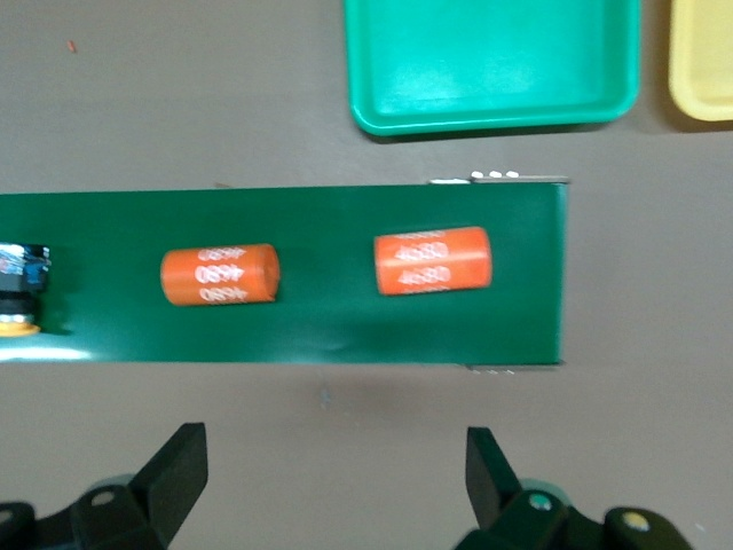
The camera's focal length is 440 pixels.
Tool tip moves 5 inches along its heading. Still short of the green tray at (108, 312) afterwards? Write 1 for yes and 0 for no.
1
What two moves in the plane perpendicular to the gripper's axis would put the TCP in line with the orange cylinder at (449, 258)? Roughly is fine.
Right by 3 inches; up by 2 inches.
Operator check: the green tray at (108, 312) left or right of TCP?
Left.
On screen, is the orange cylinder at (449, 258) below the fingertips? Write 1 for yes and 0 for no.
0.
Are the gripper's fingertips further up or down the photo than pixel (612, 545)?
Up.
